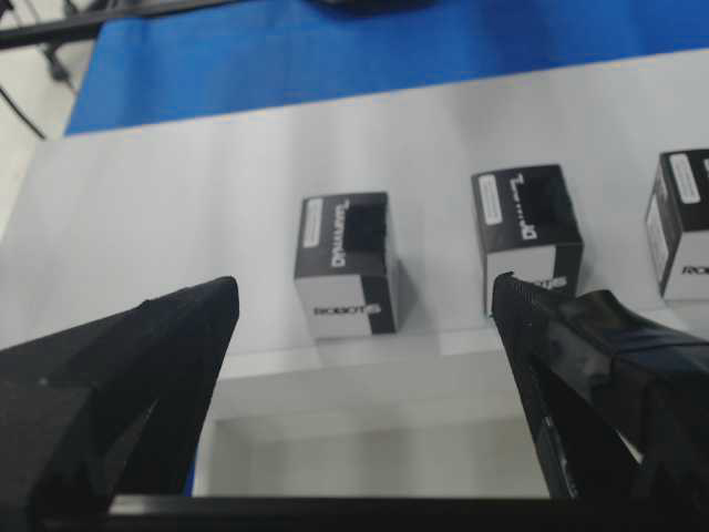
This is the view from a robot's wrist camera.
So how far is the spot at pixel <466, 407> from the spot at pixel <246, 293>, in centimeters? 14.7 centimeters or so.
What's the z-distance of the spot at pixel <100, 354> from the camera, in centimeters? I'd estimate 10.0 centimeters.
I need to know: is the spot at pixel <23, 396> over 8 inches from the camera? No.
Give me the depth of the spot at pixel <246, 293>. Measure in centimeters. Depth: 42.6 centimeters.
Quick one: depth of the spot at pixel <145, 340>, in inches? 4.3 inches.
